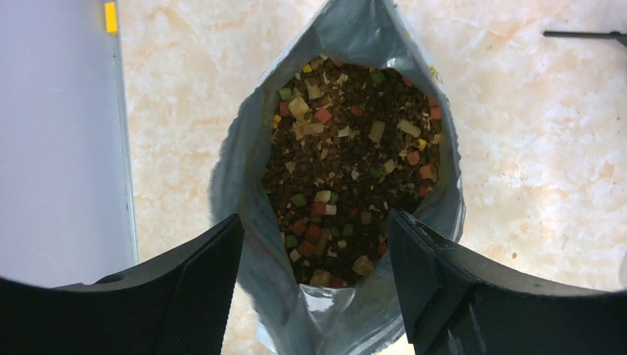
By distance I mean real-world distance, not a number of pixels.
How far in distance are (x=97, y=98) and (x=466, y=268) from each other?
63.7cm

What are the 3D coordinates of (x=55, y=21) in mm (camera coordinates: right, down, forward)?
(-398, -235, 477)

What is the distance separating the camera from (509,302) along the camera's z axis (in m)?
0.057

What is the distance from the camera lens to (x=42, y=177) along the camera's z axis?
0.450 metres

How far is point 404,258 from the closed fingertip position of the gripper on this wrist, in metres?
0.044

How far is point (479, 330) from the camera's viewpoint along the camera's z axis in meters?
0.067

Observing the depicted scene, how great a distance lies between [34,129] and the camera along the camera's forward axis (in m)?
0.442

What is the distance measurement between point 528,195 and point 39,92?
0.681 metres

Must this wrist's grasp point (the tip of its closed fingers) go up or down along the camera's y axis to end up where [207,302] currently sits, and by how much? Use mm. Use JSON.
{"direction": "down", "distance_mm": 20}

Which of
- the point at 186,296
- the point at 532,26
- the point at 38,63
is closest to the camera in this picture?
the point at 186,296

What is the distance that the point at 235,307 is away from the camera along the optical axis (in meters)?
0.503

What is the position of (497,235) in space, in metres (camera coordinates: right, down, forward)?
(0.232, 0.075, 0.410)

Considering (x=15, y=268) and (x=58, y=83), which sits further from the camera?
(x=58, y=83)

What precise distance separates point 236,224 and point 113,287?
0.071 meters

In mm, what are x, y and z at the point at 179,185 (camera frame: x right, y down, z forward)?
(-223, 12, 510)

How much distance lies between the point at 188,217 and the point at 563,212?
1.724ft

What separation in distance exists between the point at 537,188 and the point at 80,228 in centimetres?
66.3

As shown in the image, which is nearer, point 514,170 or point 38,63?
point 514,170

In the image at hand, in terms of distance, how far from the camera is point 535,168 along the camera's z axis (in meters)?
0.396

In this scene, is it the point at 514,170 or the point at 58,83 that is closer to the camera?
the point at 514,170

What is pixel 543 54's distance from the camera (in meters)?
0.385

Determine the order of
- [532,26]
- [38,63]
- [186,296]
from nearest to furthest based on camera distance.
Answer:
[186,296] → [532,26] → [38,63]

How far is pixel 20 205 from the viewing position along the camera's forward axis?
423 mm

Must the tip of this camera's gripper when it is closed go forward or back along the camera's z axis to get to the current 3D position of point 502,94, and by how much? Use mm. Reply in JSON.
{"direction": "forward", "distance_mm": 249}

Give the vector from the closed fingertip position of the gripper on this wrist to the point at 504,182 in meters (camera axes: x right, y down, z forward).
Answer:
(0.237, -0.013, 0.255)

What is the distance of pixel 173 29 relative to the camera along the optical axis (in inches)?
19.44

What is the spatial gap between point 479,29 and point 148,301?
46.1 centimetres
